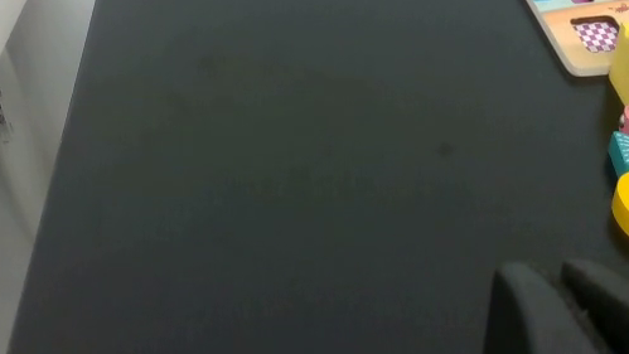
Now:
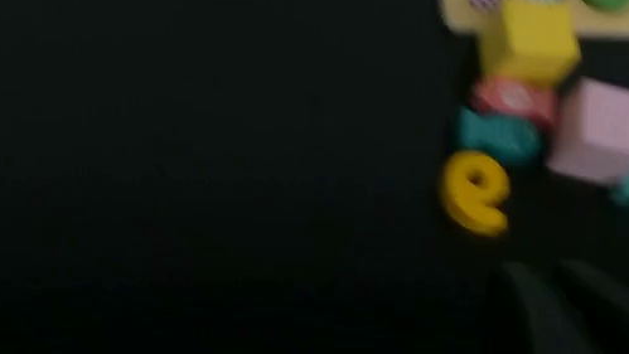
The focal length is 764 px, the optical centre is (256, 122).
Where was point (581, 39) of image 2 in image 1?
out of view
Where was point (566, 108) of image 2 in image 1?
out of view
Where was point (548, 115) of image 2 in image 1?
out of view
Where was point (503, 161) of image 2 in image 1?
out of view
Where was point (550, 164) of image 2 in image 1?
out of view
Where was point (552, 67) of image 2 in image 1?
out of view
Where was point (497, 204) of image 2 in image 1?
out of view
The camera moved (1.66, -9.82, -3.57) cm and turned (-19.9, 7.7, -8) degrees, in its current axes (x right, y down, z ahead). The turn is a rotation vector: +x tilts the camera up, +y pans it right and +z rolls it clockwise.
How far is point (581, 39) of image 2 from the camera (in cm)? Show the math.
Match in image 1: out of view, so can't triangulate
Depth by eye ~ 45.1 cm
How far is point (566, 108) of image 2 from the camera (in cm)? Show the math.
Match in image 1: out of view, so can't triangulate
Depth by eye ~ 40.5 cm
